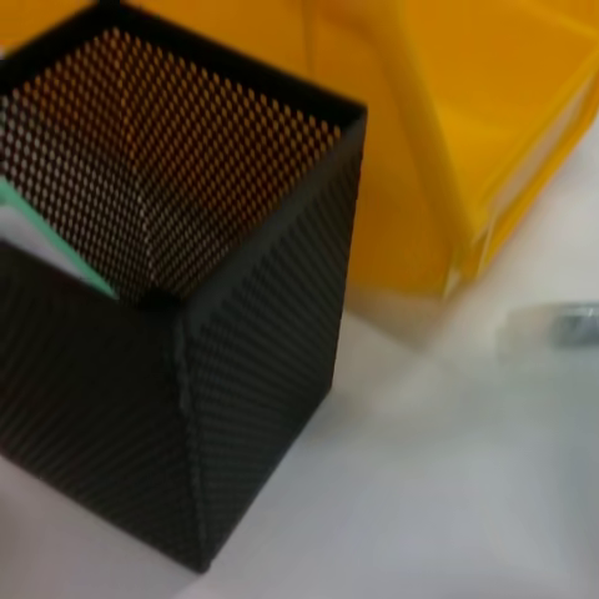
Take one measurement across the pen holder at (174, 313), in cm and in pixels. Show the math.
Physical span ≈ 12.8 cm
Opposite edges: (126, 529), (191, 33)
Span in pixels = √((191 − 126)² + (529 − 33)²) = 500 px
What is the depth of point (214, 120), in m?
0.188
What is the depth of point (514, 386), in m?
0.258
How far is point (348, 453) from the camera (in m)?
0.234
